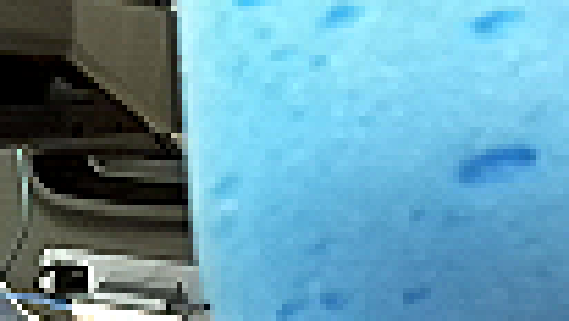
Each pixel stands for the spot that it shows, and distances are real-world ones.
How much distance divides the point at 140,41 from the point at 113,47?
20mm

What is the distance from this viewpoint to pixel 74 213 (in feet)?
1.419

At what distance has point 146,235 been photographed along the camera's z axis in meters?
0.417

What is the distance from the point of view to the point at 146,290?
0.418 metres

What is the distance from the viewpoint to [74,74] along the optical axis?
0.778ft

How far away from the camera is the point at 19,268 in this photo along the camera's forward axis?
461 mm

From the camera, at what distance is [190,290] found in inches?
16.26

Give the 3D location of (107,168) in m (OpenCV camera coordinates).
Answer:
(-0.173, 0.008, 0.462)

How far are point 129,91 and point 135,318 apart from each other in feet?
0.715

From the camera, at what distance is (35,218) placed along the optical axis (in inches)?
17.47

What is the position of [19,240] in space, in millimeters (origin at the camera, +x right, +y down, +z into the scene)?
(-258, 78, 453)

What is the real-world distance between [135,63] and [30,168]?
21.9 cm

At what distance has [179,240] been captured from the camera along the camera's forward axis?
0.411 meters

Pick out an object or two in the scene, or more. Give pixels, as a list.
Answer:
- blue sponge [444,152]
